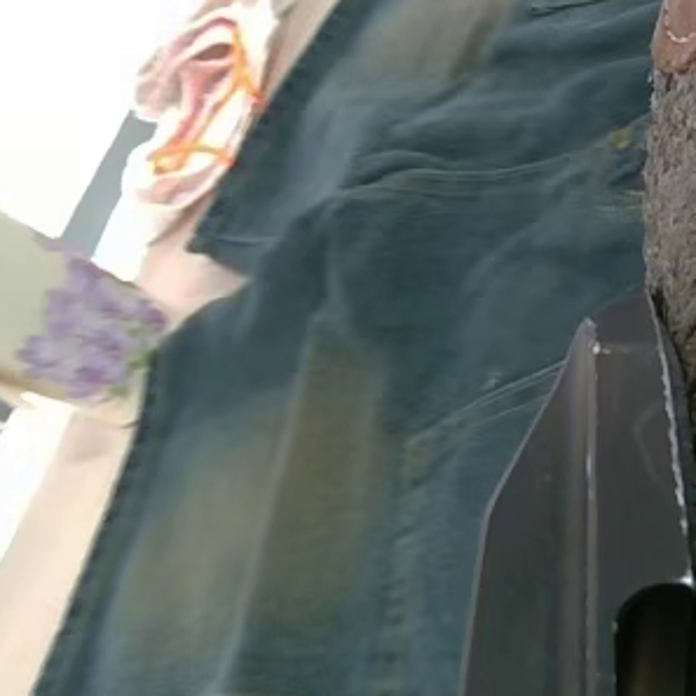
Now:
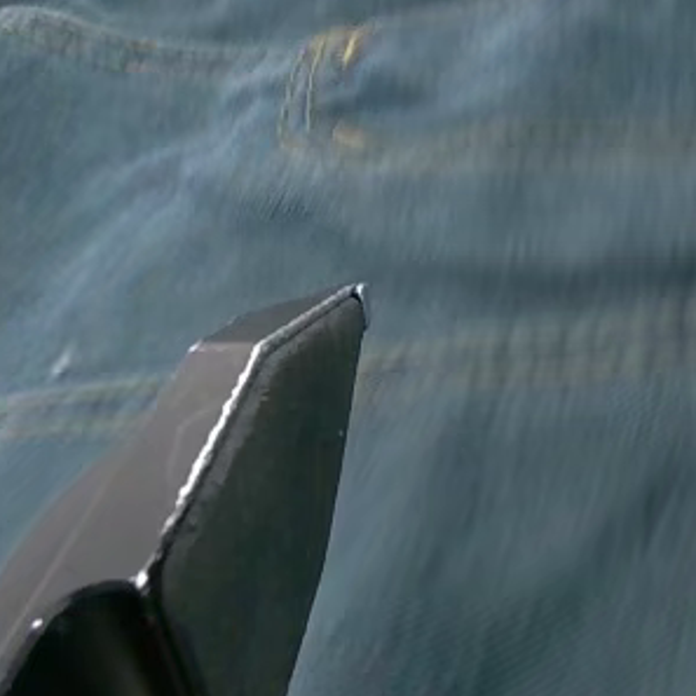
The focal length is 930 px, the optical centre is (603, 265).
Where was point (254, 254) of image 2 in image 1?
[602, 275]
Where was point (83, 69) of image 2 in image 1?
[447, 203]
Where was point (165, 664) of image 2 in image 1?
on the gripper
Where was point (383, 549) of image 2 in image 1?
out of view
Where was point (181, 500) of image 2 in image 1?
on the gripper
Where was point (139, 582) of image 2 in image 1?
on the gripper
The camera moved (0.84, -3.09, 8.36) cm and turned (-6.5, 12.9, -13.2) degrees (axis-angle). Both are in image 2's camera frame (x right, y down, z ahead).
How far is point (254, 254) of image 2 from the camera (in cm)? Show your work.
Match in image 1: (602, 275)
Lens distortion: small
Corrected for the turn = (602, 275) rotated by (6.5, -12.9, 13.2) degrees = (400, 143)
Shift in x = 400 - 254 = 146 px
Pixels from centre = 400 - 603 = -203 px
Depth = (focal length * move right - pixels from centre * move ahead) / shift = (930 * 0.84 - (-203) * 8.36) / 146 = (781.2 - (-1697.08)) / 146 = 2478.28 / 146 = 17.0 cm
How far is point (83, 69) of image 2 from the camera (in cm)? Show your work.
Match in image 1: (447, 203)
Lens distortion: too large to triangulate
Estimated depth: about 21.6 cm
